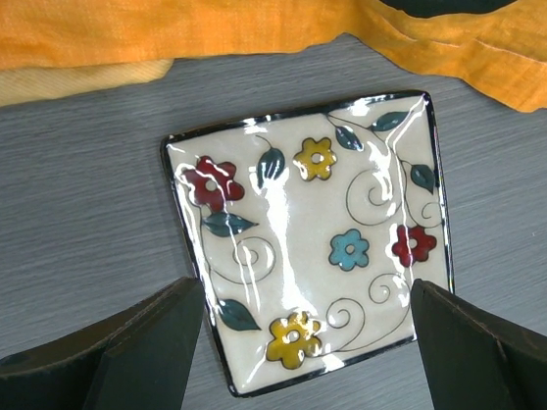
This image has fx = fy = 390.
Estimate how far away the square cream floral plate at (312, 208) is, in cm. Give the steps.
Physical size ≈ 21.0 cm
Opposite edges: (292, 111), (348, 363)
Apparent size = √((348 − 292)² + (363 − 111)²) = 258 px
Distance = focal length × physical size / apparent size = 390 × 21.0 / 258 = 31.7 cm
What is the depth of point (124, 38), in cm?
23.0
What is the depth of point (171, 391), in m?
0.113
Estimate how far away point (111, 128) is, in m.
0.259
